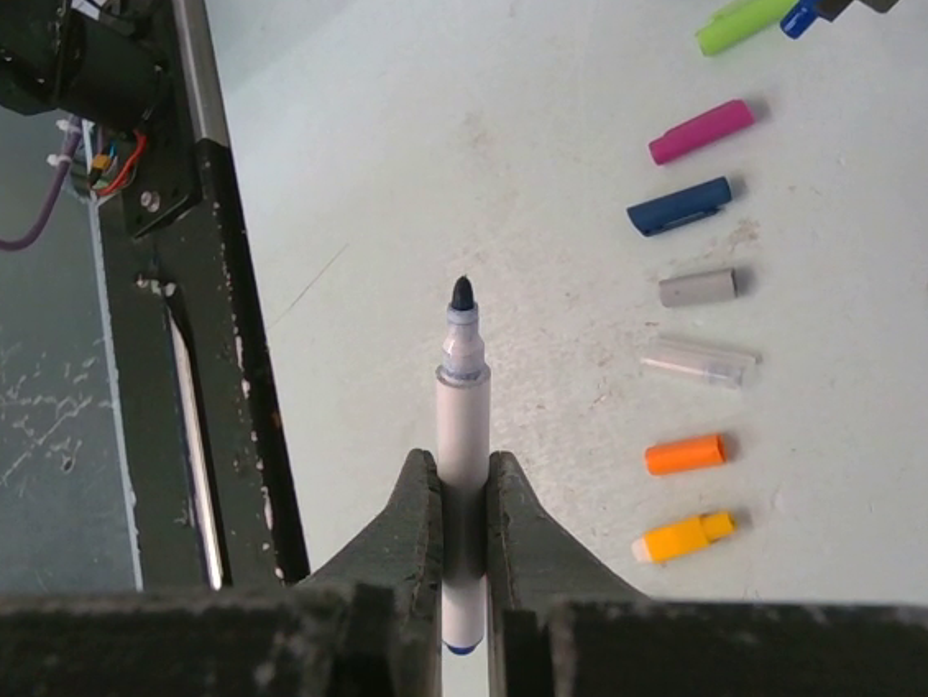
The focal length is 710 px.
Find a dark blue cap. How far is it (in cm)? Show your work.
Pixel: (693, 203)
Endpoints: (635, 223), (730, 191)
Size in the image = √((730 - 635)² + (223 - 191)²) = 100 px
True size ≈ 3.9 cm
Depth = focal length · true size / size in the image = 710 · 3.9 / 100 = 27.7 cm
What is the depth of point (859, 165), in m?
0.269
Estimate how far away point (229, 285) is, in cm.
44.1
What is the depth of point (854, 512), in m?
0.259
